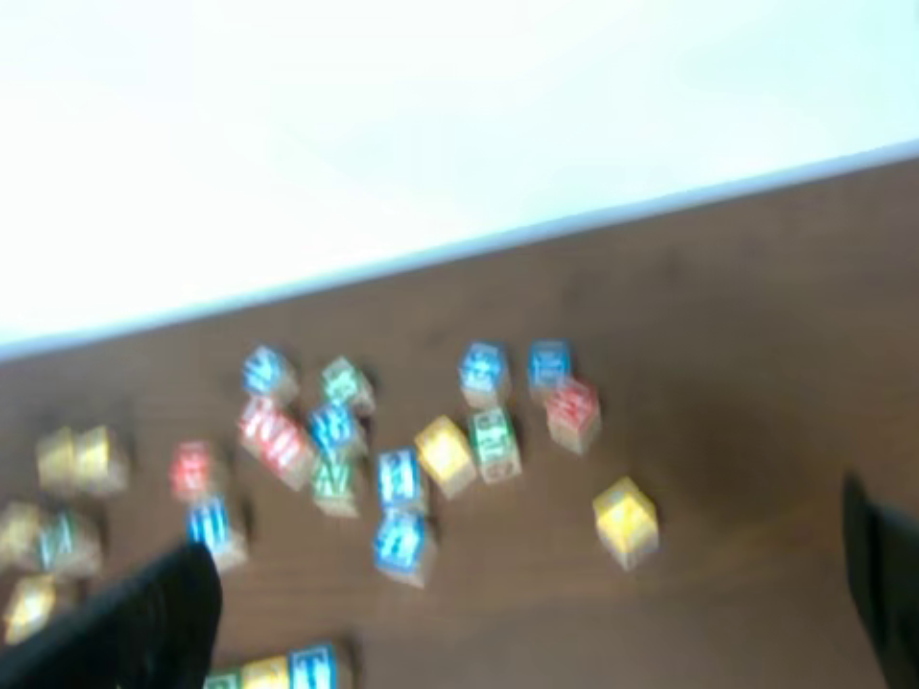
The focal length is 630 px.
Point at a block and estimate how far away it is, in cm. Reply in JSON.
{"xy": [624, 511], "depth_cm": 40.2}
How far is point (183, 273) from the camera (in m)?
0.625
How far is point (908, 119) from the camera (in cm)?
55.6
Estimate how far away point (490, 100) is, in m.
0.508
